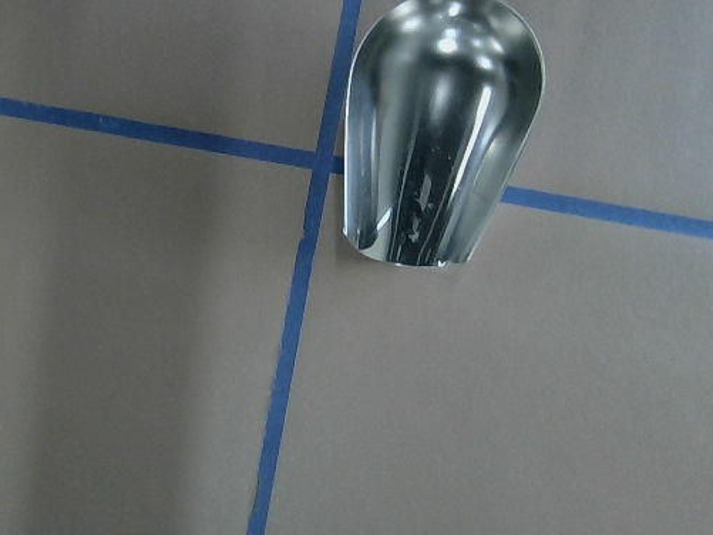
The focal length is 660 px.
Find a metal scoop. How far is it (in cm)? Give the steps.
Location: (449, 69)
Edge pixels: (371, 28), (541, 90)
Span in the image = √((541 - 371)² + (90 - 28)²) = 181 px
Physical span ≈ 9.0 cm
Depth = focal length × physical span / span in the image = 660 × 9.0 / 181 = 32.8 cm
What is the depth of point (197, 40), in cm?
36.5
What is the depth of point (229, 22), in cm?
36.5
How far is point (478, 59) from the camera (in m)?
0.327
